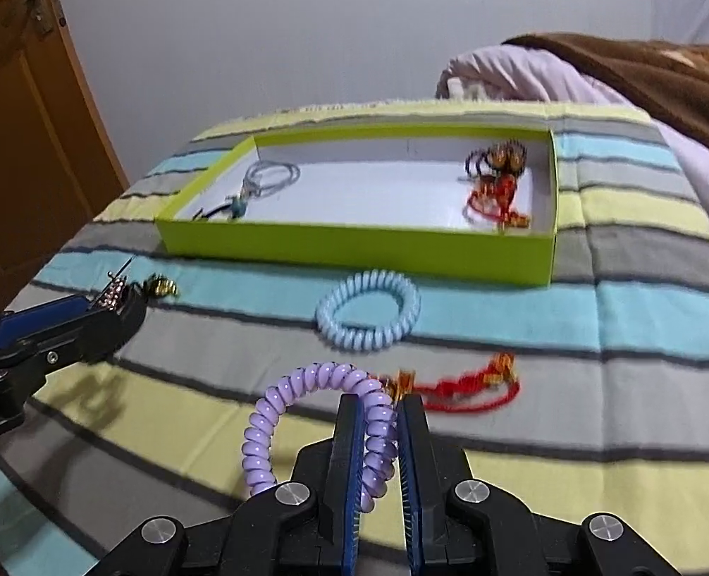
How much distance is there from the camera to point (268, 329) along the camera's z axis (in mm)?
238

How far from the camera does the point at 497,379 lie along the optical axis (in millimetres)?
179

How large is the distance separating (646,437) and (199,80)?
144.7 cm

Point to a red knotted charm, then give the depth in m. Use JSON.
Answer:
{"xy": [464, 385], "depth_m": 0.179}

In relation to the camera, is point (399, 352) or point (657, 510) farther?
point (399, 352)

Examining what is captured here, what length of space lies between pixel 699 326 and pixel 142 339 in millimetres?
325

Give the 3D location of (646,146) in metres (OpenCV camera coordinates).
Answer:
(0.261, -0.130, 0.312)

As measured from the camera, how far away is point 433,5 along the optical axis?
46.31 inches

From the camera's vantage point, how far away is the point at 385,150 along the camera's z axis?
1.190ft

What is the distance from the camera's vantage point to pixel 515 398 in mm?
173

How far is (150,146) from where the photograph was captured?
52.29 inches

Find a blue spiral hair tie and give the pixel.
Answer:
(369, 309)

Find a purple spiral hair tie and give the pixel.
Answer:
(308, 426)

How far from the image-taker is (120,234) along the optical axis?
380 millimetres

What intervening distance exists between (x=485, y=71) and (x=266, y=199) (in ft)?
1.675

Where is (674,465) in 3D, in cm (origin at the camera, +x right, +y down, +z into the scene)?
(12.6, 7.0, 12.6)

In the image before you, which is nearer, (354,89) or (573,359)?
(573,359)

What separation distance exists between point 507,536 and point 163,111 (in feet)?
4.965

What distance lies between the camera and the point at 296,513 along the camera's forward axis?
70 millimetres

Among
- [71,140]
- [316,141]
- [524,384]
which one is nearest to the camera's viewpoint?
[524,384]
